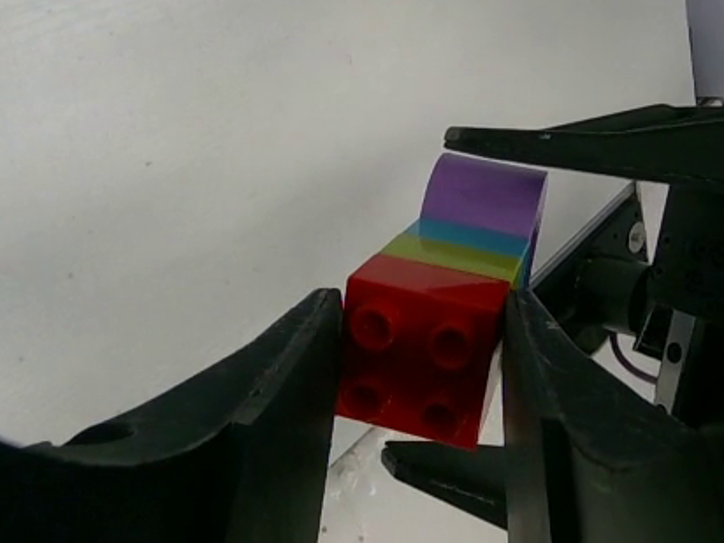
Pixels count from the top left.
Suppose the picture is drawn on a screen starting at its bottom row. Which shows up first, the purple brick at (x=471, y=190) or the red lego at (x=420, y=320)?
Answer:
the red lego
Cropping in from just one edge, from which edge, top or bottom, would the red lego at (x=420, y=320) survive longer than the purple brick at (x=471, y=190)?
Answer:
top
